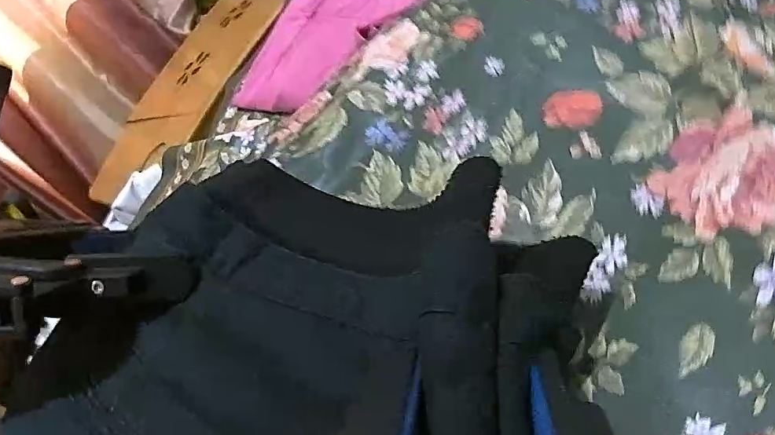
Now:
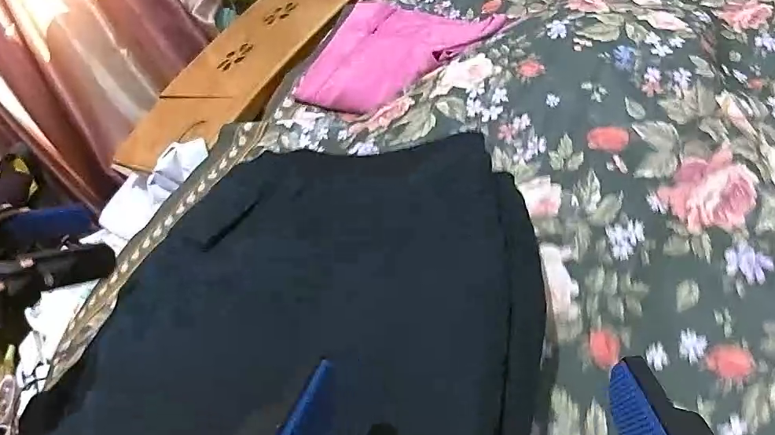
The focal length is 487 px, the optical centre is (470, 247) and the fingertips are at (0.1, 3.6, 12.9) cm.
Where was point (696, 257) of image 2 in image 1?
[709, 281]
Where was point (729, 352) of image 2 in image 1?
out of view
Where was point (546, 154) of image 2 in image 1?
[487, 143]
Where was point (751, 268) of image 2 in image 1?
out of view
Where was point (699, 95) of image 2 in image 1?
[696, 33]
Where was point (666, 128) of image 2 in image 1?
[655, 83]
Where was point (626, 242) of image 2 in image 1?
[600, 271]
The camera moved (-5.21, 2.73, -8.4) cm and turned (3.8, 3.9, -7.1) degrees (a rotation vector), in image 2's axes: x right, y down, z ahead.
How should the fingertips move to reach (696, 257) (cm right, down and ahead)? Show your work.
Same point in image 1: (709, 281)
Lens distortion: noticeable, but triangulation still works here
Without the rotation = (709, 281) rotated by (-3.8, -3.9, 7.1) degrees = (663, 339)
Parallax in y = 339 - 257 = 82 px
Pixels from centre = 339 - 247 = 92 px
Depth = (focal length * move down - pixels from centre * move ahead) / parallax = (487 * 2.73 - 92 * (-8.4)) / 82 = (1329.51 - (-772.8)) / 82 = 2102.31 / 82 = 25.6 cm
Right of the camera ≈ 12.8 cm
Down from the camera ≈ 0.6 cm
From the fingertips = (right, down, depth) - fingertips = (12.8, 0.6, 25.6) - (0.1, 3.6, 12.9) = (12.7, -3.0, 12.7) cm
Would the fingertips close on that exact spot? no
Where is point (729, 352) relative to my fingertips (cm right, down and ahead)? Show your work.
Same point in image 1: out of view, so can't triangulate
Estimated depth ≈ 20.2 cm
Right of the camera ≈ 12.2 cm
Down from the camera ≈ 4.9 cm
From the fingertips = (right, down, depth) - fingertips = (12.2, 4.9, 20.2) - (0.1, 3.6, 12.9) = (12.1, 1.3, 7.3) cm
Would the fingertips close on that exact spot? no
